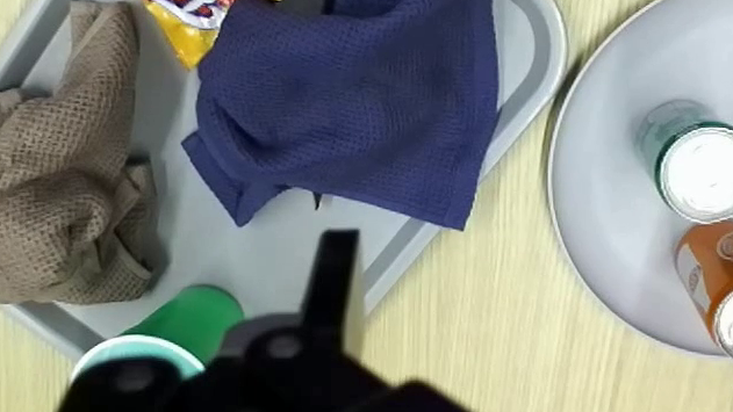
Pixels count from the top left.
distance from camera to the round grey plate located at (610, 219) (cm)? 57.2 cm
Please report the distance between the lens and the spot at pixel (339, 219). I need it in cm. 59.8 cm
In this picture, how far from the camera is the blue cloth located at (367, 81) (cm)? 50.4 cm
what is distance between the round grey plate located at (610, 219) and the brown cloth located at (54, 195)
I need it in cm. 36.2 cm
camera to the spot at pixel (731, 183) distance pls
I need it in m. 0.451 m
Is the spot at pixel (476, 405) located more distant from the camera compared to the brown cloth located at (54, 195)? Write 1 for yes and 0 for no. 1
